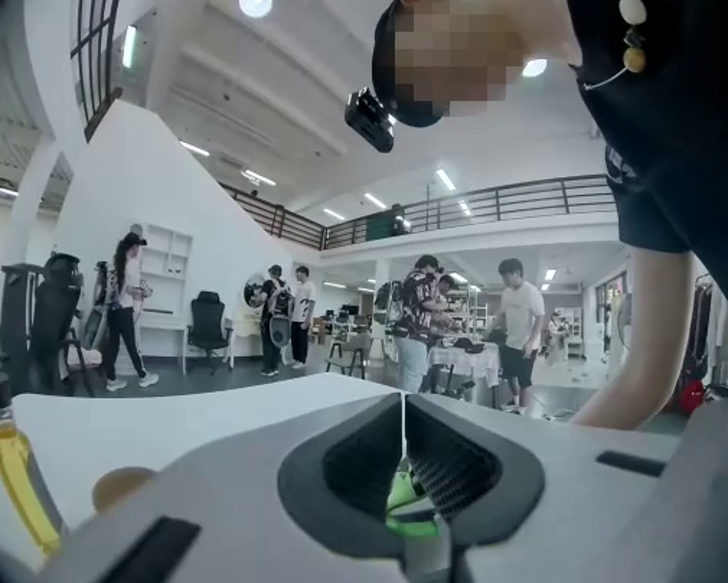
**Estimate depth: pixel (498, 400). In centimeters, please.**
156.6

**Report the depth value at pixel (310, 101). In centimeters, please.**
346.4

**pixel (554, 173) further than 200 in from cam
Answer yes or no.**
no

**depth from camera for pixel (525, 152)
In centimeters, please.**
279.2

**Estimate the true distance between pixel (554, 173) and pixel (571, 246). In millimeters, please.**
1323

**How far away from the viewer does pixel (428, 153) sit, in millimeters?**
3850

